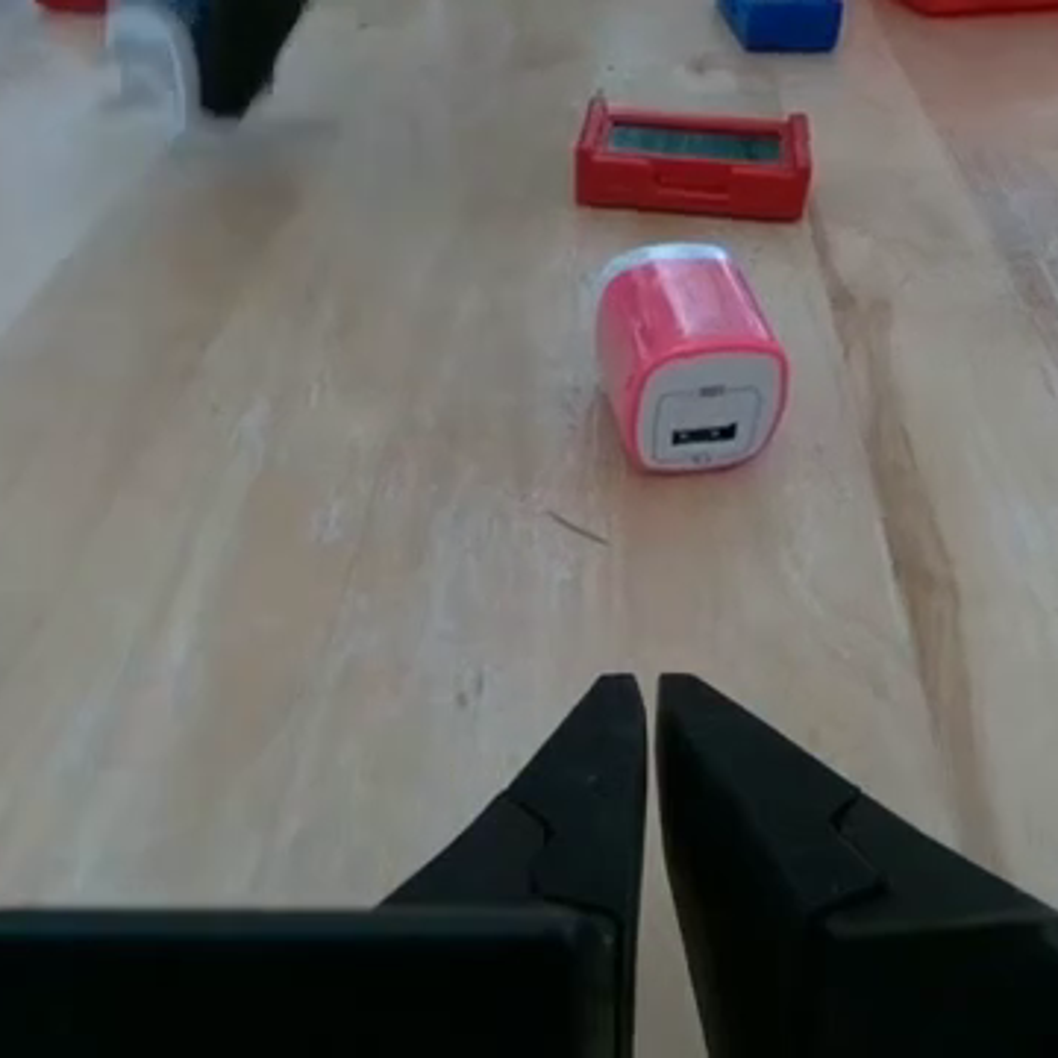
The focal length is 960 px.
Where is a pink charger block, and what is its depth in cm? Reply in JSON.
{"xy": [697, 371], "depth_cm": 16.4}
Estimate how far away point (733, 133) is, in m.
0.266
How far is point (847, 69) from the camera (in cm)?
33.8
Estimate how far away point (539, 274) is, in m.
0.233
